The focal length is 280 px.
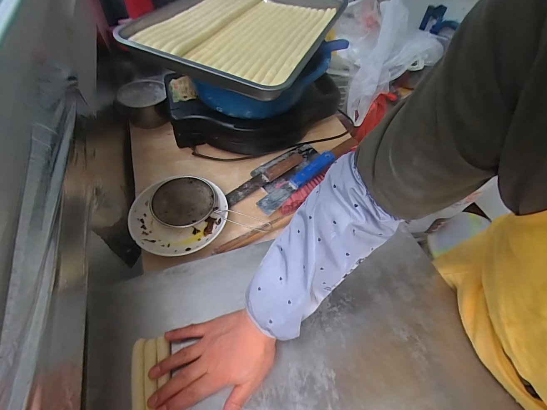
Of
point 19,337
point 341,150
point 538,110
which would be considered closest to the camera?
point 538,110

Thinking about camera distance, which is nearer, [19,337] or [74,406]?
[19,337]

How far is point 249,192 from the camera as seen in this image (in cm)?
65.2

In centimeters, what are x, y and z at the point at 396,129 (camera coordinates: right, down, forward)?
(11.8, -7.3, 26.7)

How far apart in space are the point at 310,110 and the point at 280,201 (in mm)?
255

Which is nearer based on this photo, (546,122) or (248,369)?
(546,122)

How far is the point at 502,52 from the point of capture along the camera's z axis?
178 mm

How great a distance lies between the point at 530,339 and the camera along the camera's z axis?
27.8 cm

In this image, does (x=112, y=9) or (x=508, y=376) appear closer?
(x=508, y=376)

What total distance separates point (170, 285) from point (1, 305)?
263 millimetres

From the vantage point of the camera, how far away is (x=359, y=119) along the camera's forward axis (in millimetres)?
1051

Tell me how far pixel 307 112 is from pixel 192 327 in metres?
0.544

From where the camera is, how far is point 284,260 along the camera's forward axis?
36.5cm

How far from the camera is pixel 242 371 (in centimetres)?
37.6

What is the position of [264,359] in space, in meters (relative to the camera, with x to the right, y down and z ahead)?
(-0.012, 0.213, 0.381)

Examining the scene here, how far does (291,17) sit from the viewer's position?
0.667 meters

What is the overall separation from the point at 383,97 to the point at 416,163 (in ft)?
3.050

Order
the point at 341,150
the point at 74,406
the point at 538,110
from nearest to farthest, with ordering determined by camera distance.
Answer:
the point at 538,110 → the point at 74,406 → the point at 341,150

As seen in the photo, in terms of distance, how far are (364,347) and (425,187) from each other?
0.295 metres

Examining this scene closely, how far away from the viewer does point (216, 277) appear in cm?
48.3

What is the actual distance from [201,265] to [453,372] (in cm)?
43.7

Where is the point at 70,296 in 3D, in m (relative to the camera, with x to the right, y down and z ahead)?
(-0.250, 0.113, 0.340)

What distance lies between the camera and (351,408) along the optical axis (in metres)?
0.386
